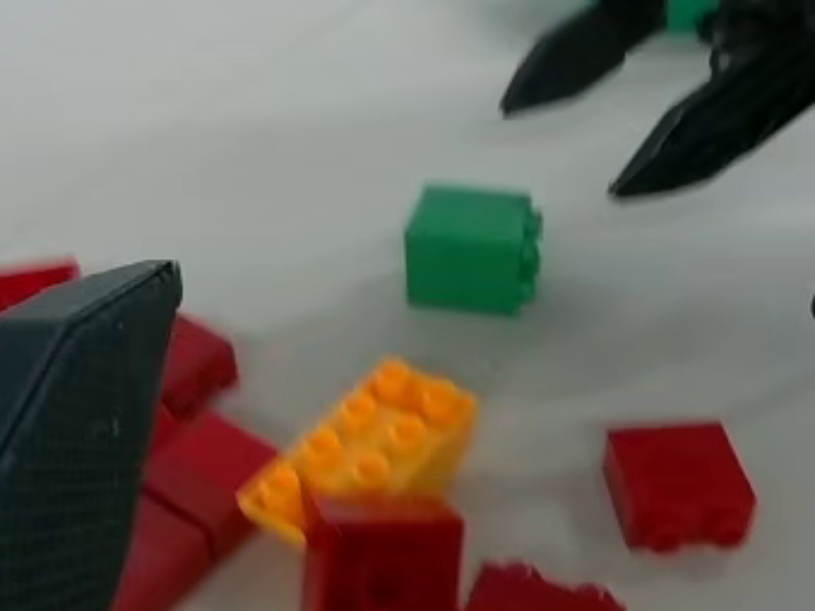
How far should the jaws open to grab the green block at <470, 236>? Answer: Approximately 1.7 inches
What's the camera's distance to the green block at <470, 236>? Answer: Approximately 11.8 inches
